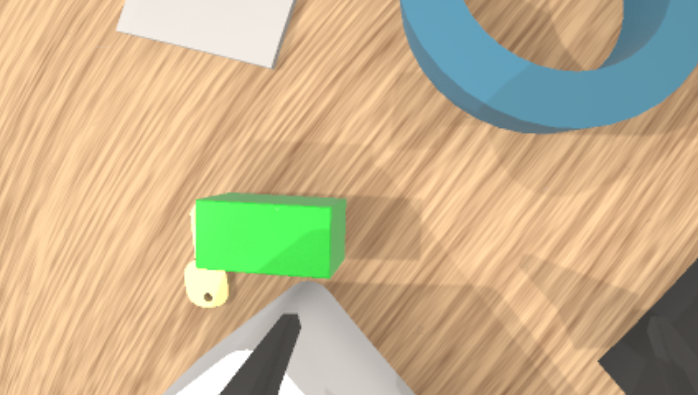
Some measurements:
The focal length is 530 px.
[request] depth check: the key located at (204, 280) vs the block located at (270, 234), which is farther
Answer in JSON.
[reply] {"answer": "key"}
[request] What distance separates the spot at pixel (611, 15) from the camera? Answer in cm. Answer in JSON.
[reply] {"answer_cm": 19.1}
[request] Is the gap between the camera and the spot at pixel (196, 96) smaller than 8.9 cm? Answer in JSON.
[reply] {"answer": false}
[request] Can you tell if the spot at pixel (486, 315) is more than 40 cm away from the camera? Answer in JSON.
[reply] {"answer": false}
[request] Range to the spot at pixel (172, 137)? Answer in cm. Answer in JSON.
[reply] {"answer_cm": 22.1}
[request] If I'm looking through this camera, how far away is the spot at pixel (269, 50)? Answer in cm. Answer in JSON.
[reply] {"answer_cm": 20.7}
[request] If I drew a straight line from the block located at (270, 234) to the spot at pixel (486, 315), how long would it be? Answer in cm. Answer in JSON.
[reply] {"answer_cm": 9.4}
[request] What distance separates the spot at pixel (555, 381) from the camera? Answer in cm. Answer in JSON.
[reply] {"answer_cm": 20.6}
